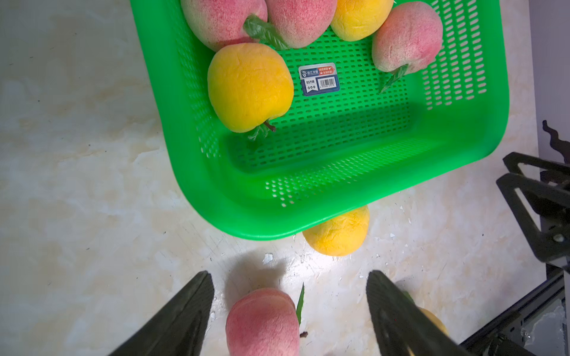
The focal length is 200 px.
**Relative to the pink peach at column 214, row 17, does the gripper go away from or toward it when sliding slightly left in the camera's view?**
toward

**When the gripper slides sideways to push the pink peach, which side of the gripper trails, left or right, from the camera's view?**
right

